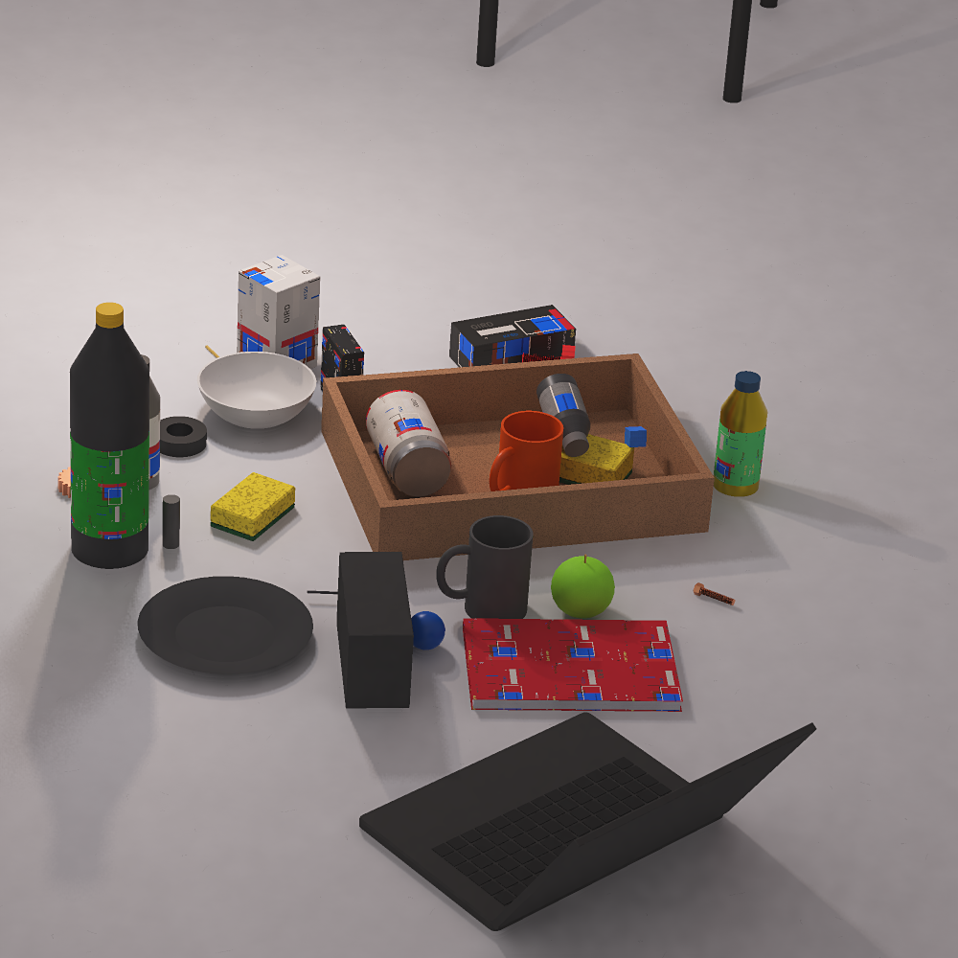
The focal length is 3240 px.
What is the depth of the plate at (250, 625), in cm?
355.7
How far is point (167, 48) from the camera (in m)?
4.910
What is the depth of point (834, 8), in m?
5.194
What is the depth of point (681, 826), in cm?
324.8
